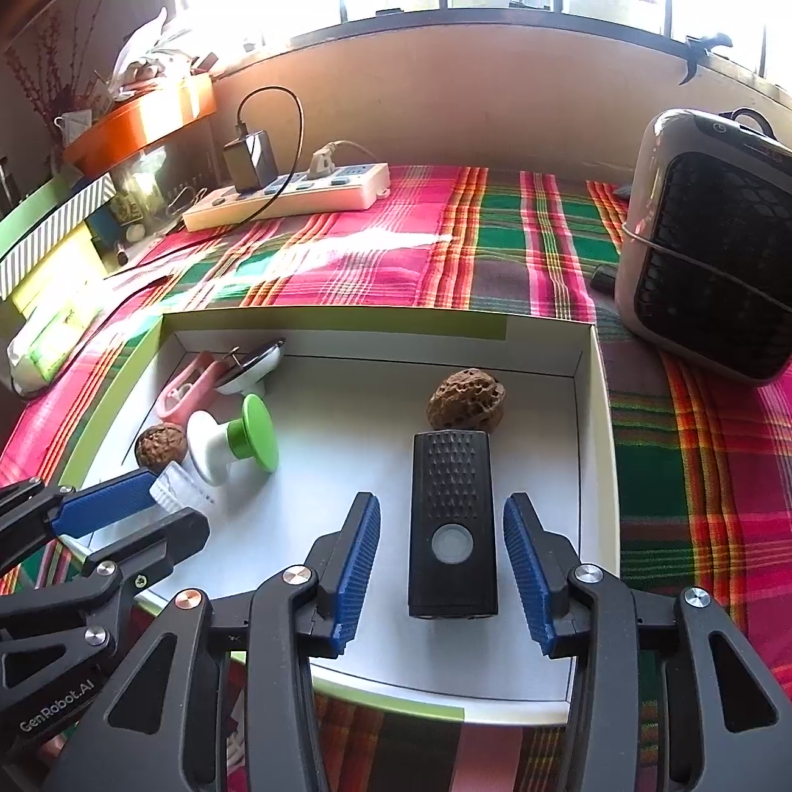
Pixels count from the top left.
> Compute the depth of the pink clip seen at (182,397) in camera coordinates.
Around 16.4 cm.
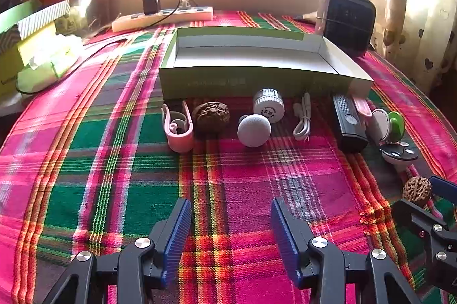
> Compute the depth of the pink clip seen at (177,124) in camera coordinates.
Around 15.6 cm.
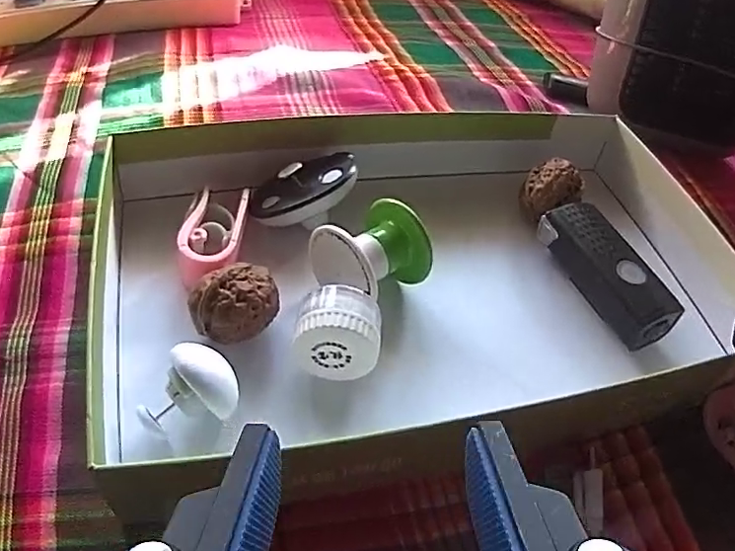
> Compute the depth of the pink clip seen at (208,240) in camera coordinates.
Around 21.9 cm.
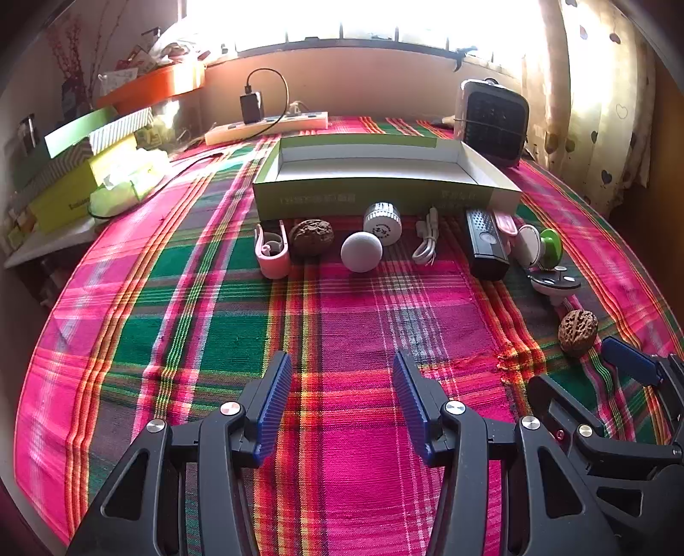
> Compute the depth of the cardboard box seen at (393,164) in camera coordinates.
Around 29.0 cm.
